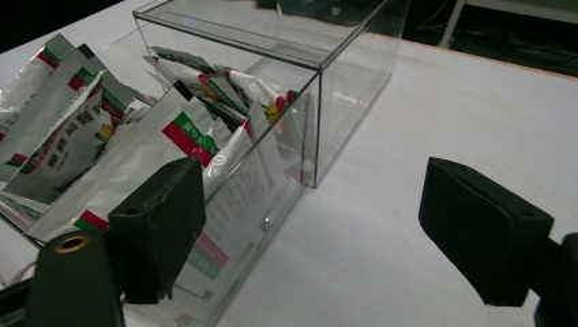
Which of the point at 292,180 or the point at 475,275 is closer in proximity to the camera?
the point at 475,275

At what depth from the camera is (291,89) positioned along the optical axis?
190mm

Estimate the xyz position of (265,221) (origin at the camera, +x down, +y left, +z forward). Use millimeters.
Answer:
(38, 15, 193)

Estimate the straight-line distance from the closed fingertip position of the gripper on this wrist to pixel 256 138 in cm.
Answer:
4.2

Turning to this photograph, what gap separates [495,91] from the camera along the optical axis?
0.320 metres

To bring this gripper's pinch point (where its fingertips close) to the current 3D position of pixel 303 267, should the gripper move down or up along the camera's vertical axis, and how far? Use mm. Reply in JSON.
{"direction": "down", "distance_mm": 64}

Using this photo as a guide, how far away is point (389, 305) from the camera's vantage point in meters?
0.183

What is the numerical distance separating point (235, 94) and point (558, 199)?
25.9 cm

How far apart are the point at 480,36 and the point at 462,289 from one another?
206.0cm

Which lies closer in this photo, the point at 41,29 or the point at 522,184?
the point at 522,184

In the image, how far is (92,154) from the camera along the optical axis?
17.1 cm

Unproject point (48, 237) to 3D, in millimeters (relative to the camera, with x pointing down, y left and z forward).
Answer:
(28, 91, 112)

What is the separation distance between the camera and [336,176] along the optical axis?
0.820 ft

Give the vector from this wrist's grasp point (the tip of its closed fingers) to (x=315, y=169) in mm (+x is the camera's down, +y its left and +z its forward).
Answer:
(-2, -12, 114)

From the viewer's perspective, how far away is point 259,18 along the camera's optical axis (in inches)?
13.23

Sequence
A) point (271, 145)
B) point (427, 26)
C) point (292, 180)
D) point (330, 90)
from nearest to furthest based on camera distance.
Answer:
1. point (271, 145)
2. point (330, 90)
3. point (292, 180)
4. point (427, 26)

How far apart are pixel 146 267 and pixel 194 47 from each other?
0.580 feet

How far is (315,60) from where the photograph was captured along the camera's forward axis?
0.162 metres

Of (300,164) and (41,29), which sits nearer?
(300,164)

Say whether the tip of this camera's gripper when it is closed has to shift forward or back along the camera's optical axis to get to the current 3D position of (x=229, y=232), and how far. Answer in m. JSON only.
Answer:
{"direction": "forward", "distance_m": 0.034}

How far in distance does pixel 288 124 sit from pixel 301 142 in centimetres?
4.0

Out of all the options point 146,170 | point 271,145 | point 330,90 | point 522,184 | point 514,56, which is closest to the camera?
point 146,170

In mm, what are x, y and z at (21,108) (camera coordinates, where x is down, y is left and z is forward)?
(-29, 142, 156)

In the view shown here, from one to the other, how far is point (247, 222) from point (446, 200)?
0.103 meters

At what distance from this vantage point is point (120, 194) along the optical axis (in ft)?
0.404

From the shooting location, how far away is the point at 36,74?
157mm

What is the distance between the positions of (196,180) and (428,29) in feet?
6.769
